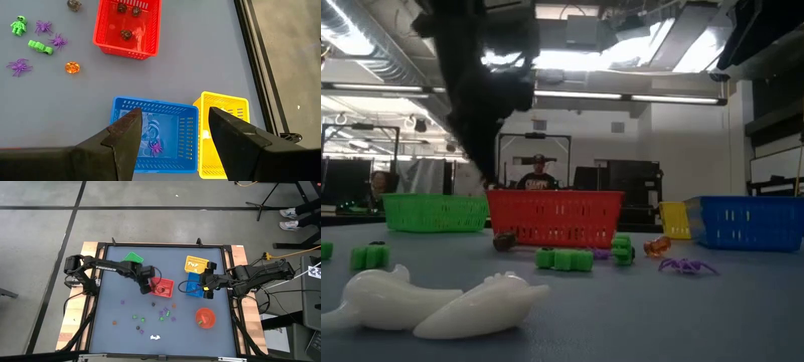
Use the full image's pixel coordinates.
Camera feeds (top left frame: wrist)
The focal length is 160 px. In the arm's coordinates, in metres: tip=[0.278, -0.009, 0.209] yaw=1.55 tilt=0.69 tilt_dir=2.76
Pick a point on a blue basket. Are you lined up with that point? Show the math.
Blue basket: at (152, 136)
Where the gripper would land if it went straight down: (133, 130)
Error right in the image ≈ 0.038 m
Error up in the image ≈ -0.010 m
Image right, in the arm's axes = (cos(yaw), sin(yaw)) = (cos(1.55), sin(1.55)) = (0.021, 1.000)
Image up, in the arm's axes = (-sin(yaw), cos(yaw)) = (-1.000, 0.021)
Move = error right · image right + error up · image up = 0.038 · (0.021, 1.000) + (-0.010) · (-1.000, 0.021) = (0.011, 0.038) m
Target = tip + move = (0.278, -0.009) + (0.011, 0.038) = (0.289, 0.029) m
Length of the move = √(0.011² + 0.038²) = 0.040 m
Lined up (within 0.02 m)? 0.040 ≥ 0.02, so no
